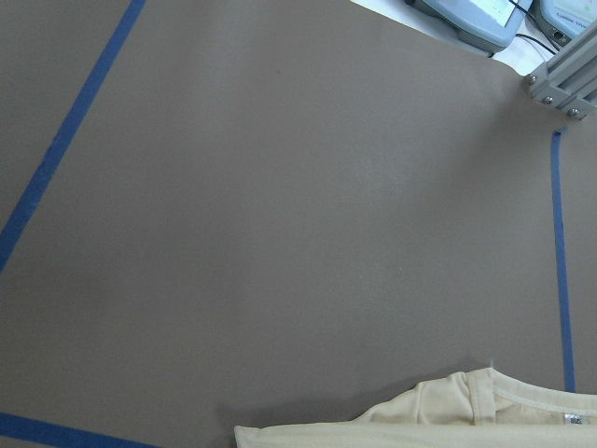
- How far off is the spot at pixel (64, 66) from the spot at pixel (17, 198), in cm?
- The distance is about 10.2 centimetres.
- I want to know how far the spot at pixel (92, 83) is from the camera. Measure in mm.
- Roughly 299 millimetres from the viewpoint.
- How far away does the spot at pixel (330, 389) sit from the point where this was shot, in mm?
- The camera is 272 millimetres from the spot at pixel (330, 389).
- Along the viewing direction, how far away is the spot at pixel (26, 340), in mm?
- Somewhere near 233 millimetres.
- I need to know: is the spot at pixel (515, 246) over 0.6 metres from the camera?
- no
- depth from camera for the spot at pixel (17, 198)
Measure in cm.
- 25.7 centimetres or so.
